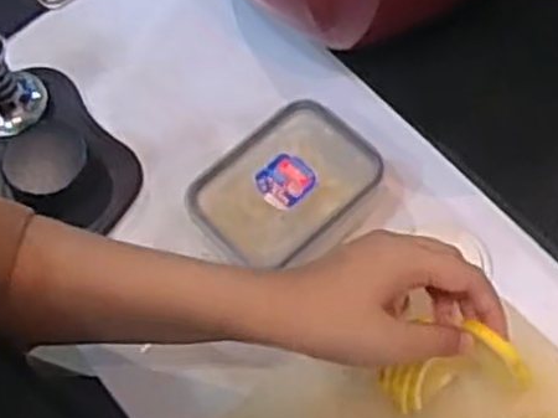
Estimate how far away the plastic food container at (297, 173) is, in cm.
60.5
